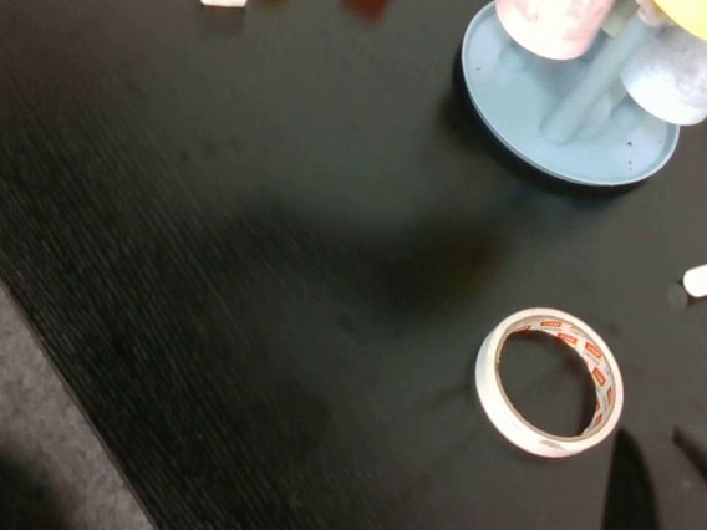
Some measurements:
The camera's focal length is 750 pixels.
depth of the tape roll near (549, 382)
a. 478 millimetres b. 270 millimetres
a
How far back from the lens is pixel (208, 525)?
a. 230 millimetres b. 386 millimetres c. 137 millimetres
b
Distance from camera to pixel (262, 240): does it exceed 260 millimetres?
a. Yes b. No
a
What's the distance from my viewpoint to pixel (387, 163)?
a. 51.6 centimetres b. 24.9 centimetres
a
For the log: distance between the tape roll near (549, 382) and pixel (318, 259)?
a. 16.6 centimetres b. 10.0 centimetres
a
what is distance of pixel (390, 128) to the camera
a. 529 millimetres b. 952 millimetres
a
